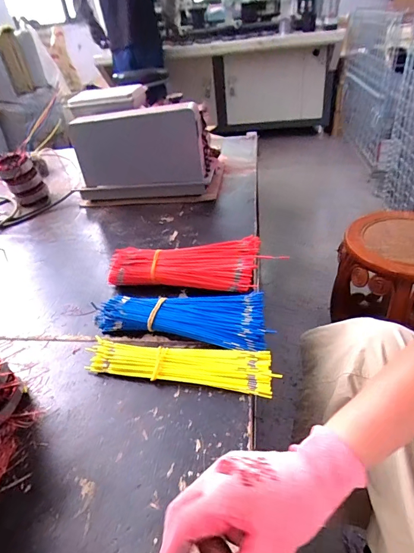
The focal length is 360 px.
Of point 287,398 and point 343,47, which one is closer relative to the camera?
point 287,398

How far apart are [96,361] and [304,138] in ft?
8.56

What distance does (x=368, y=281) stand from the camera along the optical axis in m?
0.92

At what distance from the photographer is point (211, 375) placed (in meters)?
0.44

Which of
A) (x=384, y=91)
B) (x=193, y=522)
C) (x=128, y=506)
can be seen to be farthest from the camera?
(x=384, y=91)

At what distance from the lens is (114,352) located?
483mm

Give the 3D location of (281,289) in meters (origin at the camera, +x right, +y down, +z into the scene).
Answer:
(0.290, 0.052, 1.385)

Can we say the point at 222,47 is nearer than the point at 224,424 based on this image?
No

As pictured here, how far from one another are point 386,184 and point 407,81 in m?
0.38

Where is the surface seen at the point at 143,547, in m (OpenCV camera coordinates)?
(-0.056, 0.241, 0.319)

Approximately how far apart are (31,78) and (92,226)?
2048 mm

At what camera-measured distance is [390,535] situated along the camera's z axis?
42.2 centimetres

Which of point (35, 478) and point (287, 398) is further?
point (287, 398)

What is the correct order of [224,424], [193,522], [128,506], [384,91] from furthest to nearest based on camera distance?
[384,91] > [224,424] > [128,506] > [193,522]

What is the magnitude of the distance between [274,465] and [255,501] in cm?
3.2

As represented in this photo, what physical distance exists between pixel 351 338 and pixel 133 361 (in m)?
0.31

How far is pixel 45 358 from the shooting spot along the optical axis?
1.657ft

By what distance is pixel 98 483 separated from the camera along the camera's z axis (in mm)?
371

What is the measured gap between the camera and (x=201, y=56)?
2.45 metres

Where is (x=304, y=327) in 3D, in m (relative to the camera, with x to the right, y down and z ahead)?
(0.346, 0.181, 1.269)

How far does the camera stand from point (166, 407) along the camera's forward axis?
428 millimetres

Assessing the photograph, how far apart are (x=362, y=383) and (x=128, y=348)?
0.32 m

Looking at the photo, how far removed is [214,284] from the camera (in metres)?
0.57
